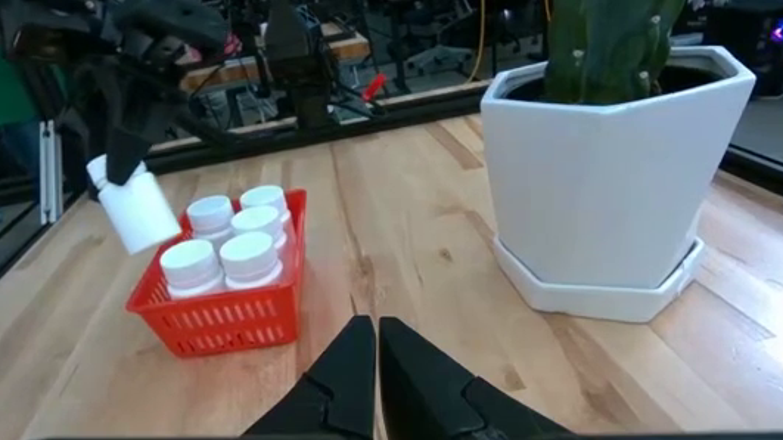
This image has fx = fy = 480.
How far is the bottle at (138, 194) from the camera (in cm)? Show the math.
Physical size: about 3.8 cm
Edge pixels: (106, 211), (158, 185)
Apparent size = sqrt((158 - 106)^2 + (211 - 185)^2) = 58 px
Distance = focal length * physical size / apparent size = 480 * 3.8 / 58 = 31.4 cm
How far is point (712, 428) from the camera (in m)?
0.228
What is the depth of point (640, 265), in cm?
27.8
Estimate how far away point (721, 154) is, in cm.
25.0
